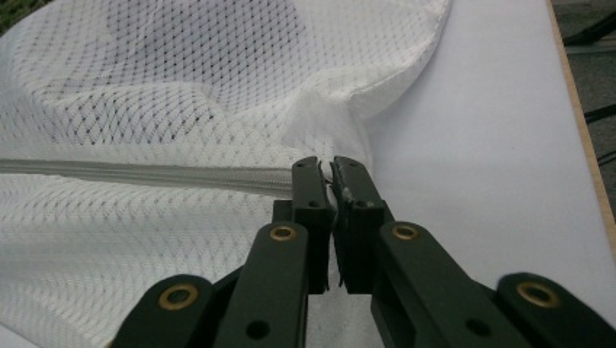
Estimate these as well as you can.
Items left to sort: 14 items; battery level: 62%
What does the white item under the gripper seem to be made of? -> It seems to be made of mesh fabric.
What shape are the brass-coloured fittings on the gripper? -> They are round rings.
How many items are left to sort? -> There are 14 items left to sort.
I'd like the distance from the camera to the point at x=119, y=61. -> ~22.7 centimetres.
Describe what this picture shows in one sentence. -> A black robotic gripper with its fingers together is over a white mesh bag with a zipper, lying on a white tabletop.
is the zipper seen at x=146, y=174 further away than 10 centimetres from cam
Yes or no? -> Yes.
